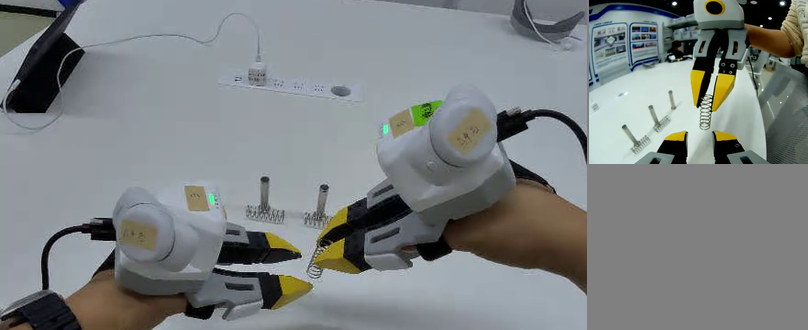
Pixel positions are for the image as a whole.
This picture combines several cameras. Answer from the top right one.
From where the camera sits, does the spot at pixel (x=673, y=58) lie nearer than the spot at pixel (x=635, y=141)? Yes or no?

No

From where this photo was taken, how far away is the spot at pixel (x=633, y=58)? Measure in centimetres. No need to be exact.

174

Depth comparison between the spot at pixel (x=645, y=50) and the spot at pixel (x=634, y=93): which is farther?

spot at pixel (x=645, y=50)

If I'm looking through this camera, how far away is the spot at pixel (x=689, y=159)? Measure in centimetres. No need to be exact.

11

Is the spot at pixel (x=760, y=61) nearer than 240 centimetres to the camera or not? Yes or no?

Yes

